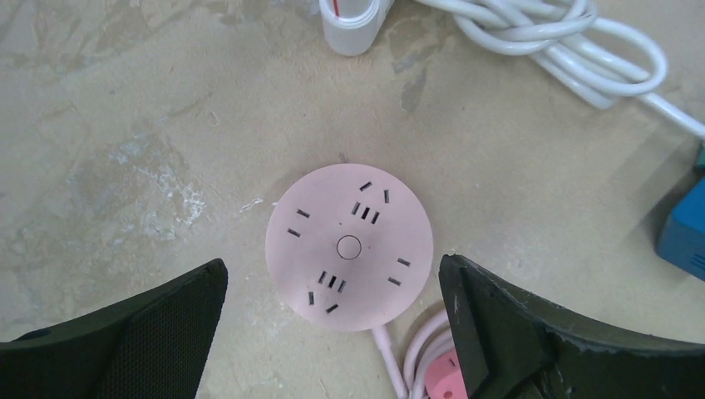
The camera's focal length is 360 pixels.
<question>Scanning the photo from top to bottom, which of the white adapter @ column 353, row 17 or the blue cube socket @ column 682, row 240 would you reach first?</question>
<answer>The white adapter</answer>
<question>If a box is put right beside the blue cube socket @ column 682, row 240 on its right-hand side in the picture, is it horizontally closer to the round pink power socket @ column 348, row 243 than the blue cube socket @ column 682, row 240 is?</question>
<answer>No</answer>
<question>Scanning the image like a line of Arabic text, which would you come to first, the white adapter or the blue cube socket @ column 682, row 240?</question>
<answer>The blue cube socket</answer>
